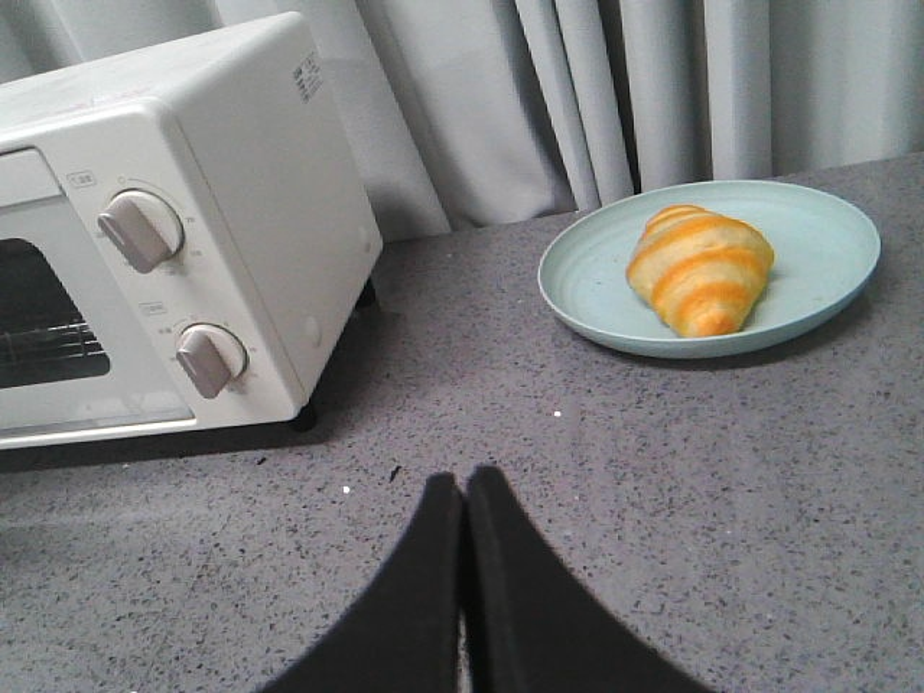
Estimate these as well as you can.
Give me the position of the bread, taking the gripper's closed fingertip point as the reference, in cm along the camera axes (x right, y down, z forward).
[13.3, -7.1, 28.8]
